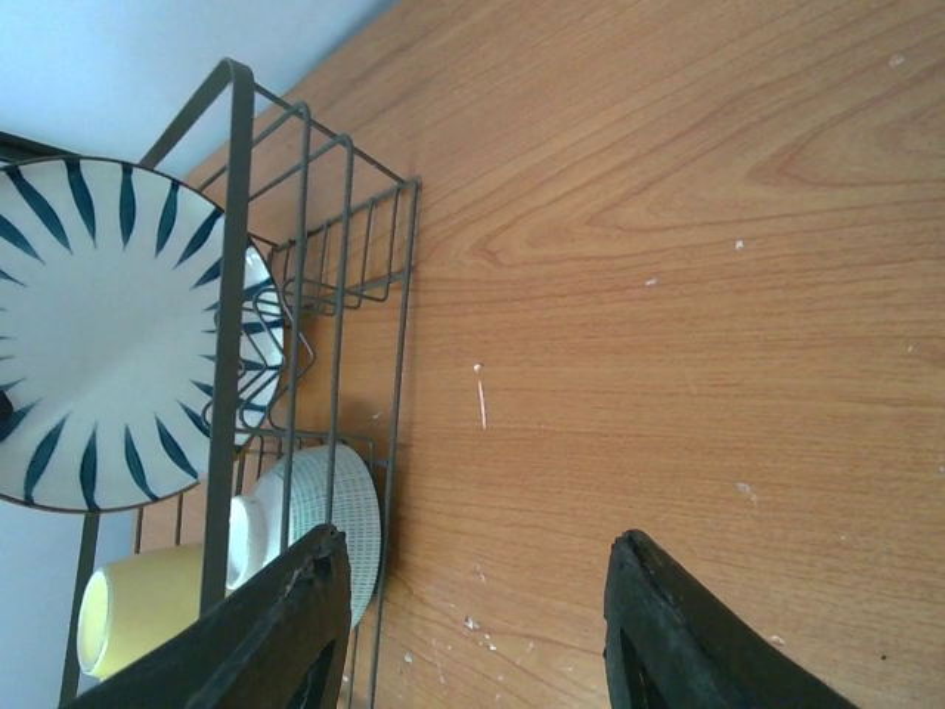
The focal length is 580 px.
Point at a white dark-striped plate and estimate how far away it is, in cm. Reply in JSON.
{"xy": [110, 244], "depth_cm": 35.1}
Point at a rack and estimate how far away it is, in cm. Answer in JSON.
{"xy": [362, 206], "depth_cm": 39.5}
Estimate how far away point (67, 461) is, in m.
0.330
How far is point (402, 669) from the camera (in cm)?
31.1
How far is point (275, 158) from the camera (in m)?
0.523
